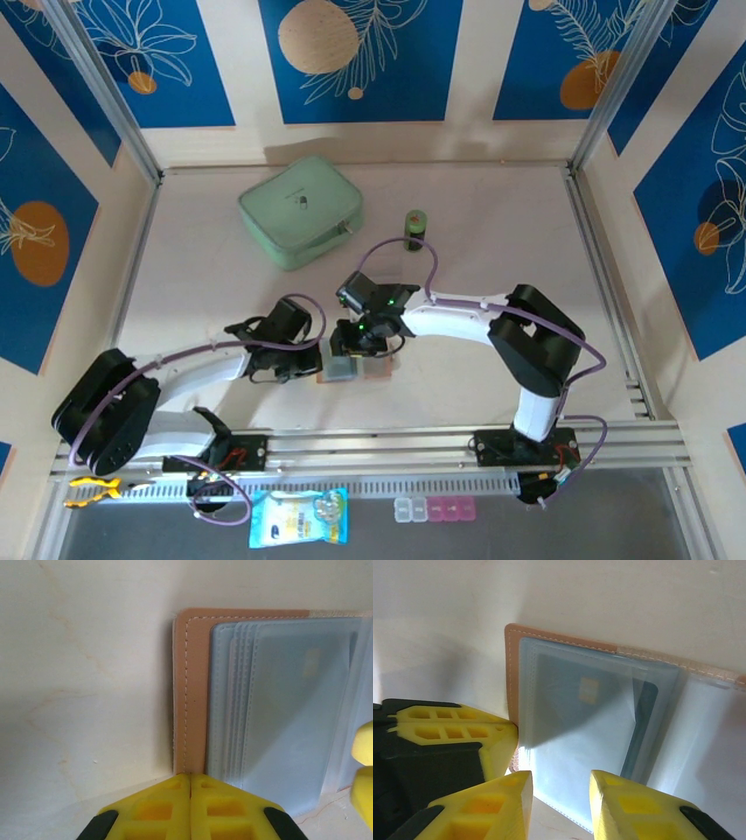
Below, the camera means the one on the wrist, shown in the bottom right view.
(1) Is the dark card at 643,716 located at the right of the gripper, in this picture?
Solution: yep
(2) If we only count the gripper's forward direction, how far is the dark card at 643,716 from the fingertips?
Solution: Still 0.3 in.
